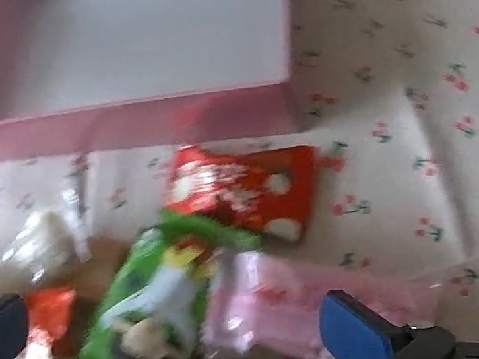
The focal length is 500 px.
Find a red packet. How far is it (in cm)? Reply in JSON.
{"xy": [264, 193], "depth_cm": 23.2}
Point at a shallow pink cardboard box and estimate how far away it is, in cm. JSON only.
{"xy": [139, 29], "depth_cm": 34.2}
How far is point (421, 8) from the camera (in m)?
0.262
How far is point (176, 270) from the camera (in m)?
0.203
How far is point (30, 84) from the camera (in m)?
0.361
